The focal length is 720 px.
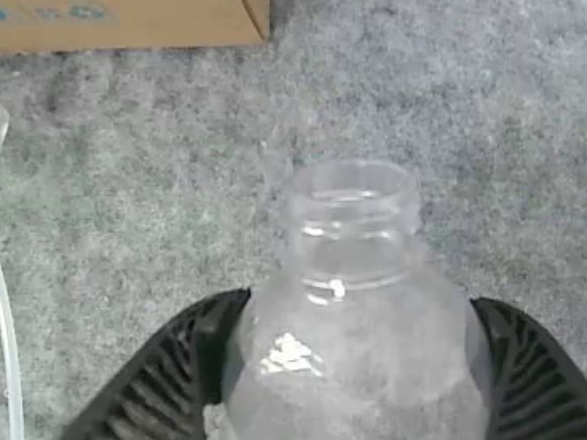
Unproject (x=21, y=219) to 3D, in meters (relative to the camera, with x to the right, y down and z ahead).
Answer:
(-0.072, 0.000, 0.202)

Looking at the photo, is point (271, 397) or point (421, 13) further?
point (421, 13)

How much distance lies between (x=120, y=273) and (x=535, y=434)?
0.127 meters

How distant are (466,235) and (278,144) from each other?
2.15 inches

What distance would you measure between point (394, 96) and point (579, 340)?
7.7 centimetres

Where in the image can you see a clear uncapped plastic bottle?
(351, 391)

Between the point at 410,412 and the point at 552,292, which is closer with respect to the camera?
the point at 410,412

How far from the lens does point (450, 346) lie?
4.78 inches

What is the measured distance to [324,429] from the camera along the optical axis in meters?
0.121

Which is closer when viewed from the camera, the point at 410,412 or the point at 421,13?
the point at 410,412

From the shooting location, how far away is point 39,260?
20.0 cm

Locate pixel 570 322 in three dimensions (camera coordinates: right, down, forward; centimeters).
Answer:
(6.9, 2.6, 17.5)

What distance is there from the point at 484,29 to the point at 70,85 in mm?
112

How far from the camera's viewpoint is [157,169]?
197mm

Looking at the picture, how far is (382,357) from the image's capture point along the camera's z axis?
12.1 centimetres

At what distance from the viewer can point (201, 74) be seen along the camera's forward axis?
0.196 meters

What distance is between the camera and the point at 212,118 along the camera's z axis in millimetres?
195

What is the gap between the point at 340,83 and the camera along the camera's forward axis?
0.623ft
